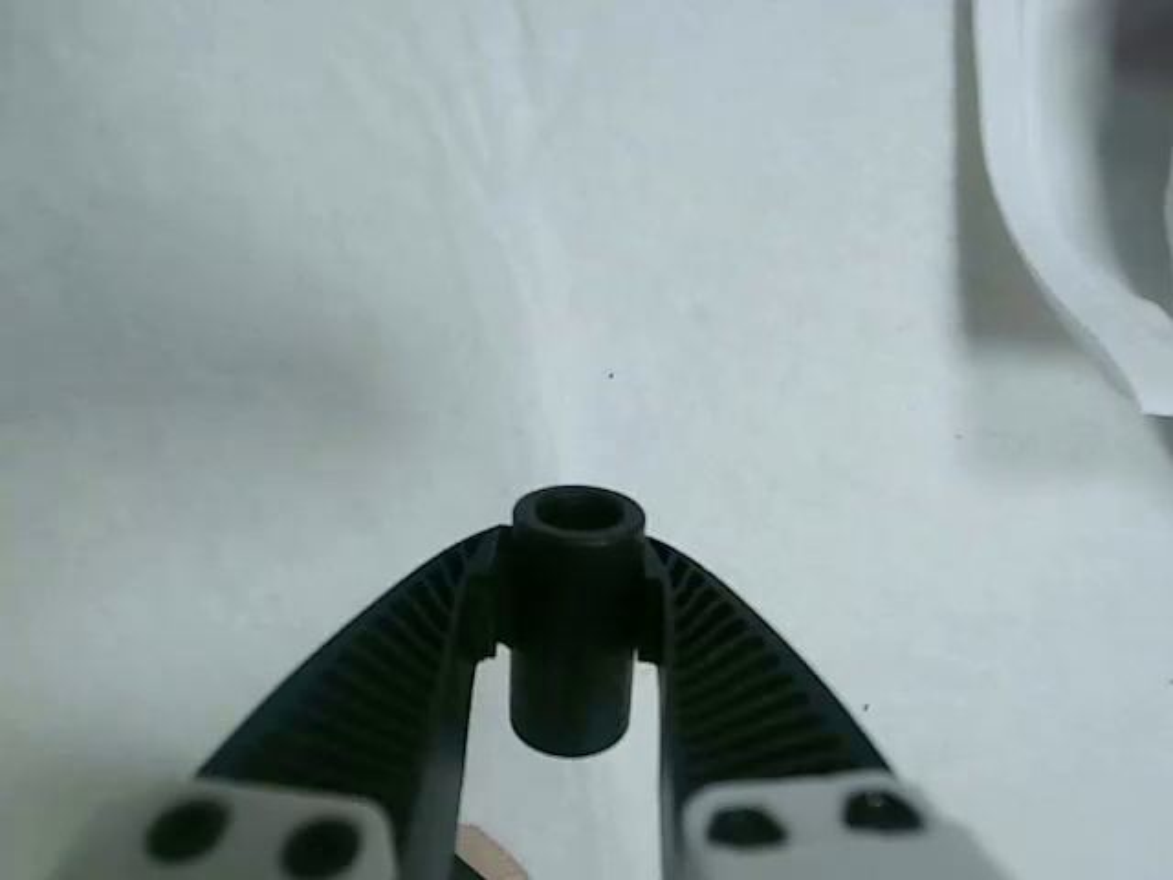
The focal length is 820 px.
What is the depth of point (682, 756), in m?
0.09
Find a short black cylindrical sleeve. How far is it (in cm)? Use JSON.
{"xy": [572, 646], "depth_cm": 12.8}
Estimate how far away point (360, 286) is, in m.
0.19
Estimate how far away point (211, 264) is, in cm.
18.7
